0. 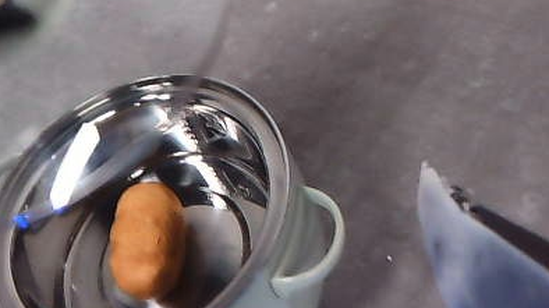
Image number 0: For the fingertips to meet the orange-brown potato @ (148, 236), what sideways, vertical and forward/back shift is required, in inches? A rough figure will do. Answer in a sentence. The fingertips will meet the orange-brown potato @ (148, 236) after a gripper-frame move of 2 in left, 8 in down and 11 in forward.
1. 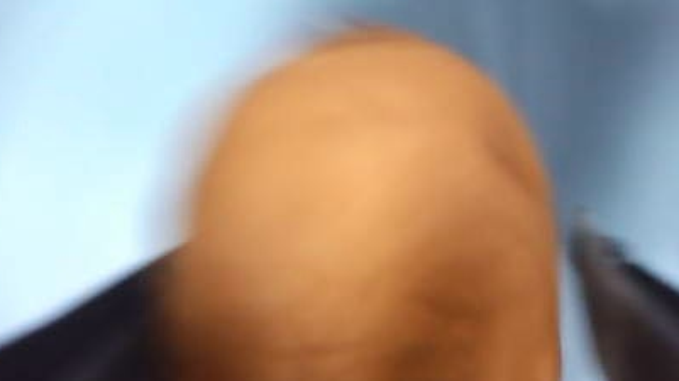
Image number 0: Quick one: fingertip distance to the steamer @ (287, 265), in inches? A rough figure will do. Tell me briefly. The steamer @ (287, 265) sits 12 in from the gripper's fingertips.
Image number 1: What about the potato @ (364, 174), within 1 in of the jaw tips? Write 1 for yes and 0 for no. 0
